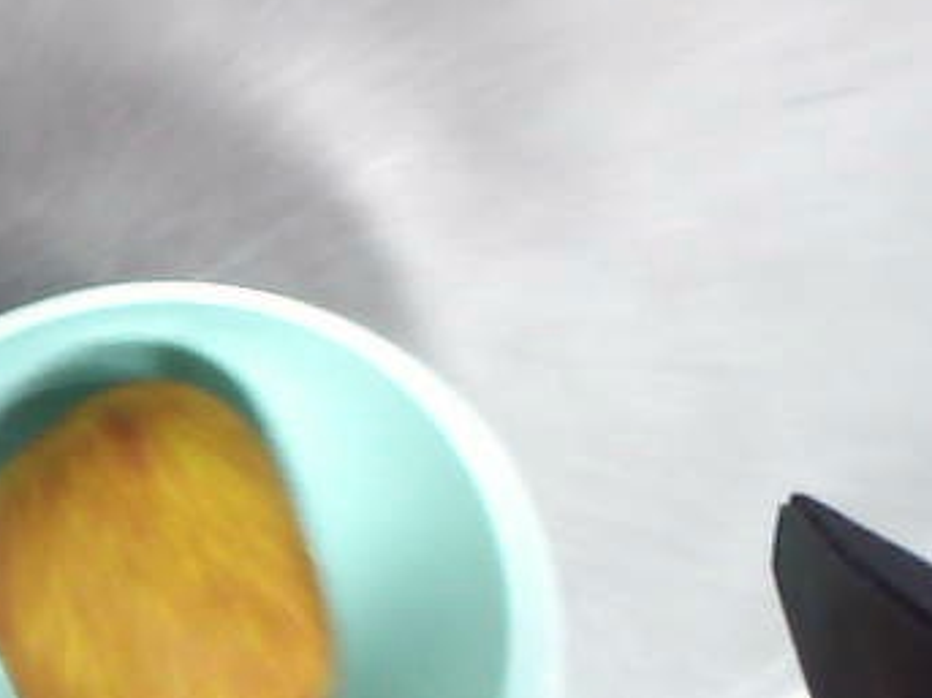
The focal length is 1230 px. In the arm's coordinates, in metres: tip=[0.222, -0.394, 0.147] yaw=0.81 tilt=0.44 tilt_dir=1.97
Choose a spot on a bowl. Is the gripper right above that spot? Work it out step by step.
Bowl: pixel (509, 539)
Spot straight below the gripper: (233, 432)
Offset right in the image ~ 0.046 m
Offset up in the image ~ -0.018 m
Image right, in the arm's axes = (cos(yaw), sin(yaw)) = (cos(0.81), sin(0.81)) = (0.689, 0.724)
Image up, in the arm's axes = (-sin(yaw), cos(yaw)) = (-0.724, 0.689)
Move = offset right * image right + offset up * image up = 0.046 * (0.689, 0.724) + (-0.018) * (-0.724, 0.689) = (0.045, 0.021) m
Target = tip + move = (0.222, -0.394) + (0.045, 0.021) = (0.267, -0.373) m
Length of the move = sqrt(0.045**2 + 0.021**2) = 0.050 m
Lined up (within 0.02 m)? 0.050 >= 0.02, so no
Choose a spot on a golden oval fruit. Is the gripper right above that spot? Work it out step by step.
Golden oval fruit: pixel (156, 596)
Spot straight below the gripper: (233, 432)
Offset right in the image ~ -0.014 m
Offset up in the image ~ -0.026 m
Image right, in the arm's axes = (cos(yaw), sin(yaw)) = (cos(0.81), sin(0.81)) = (0.689, 0.724)
Image up, in the arm's axes = (-sin(yaw), cos(yaw)) = (-0.724, 0.689)
Move = offset right * image right + offset up * image up = -0.014 * (0.689, 0.724) + (-0.026) * (-0.724, 0.689) = (0.009, -0.028) m
Target = tip + move = (0.222, -0.394) + (0.009, -0.028) = (0.231, -0.422) m
Length of the move = sqrt(0.009**2 + (-0.028)**2) = 0.029 m
Lined up (within 0.02 m)? 0.029 >= 0.02, so no
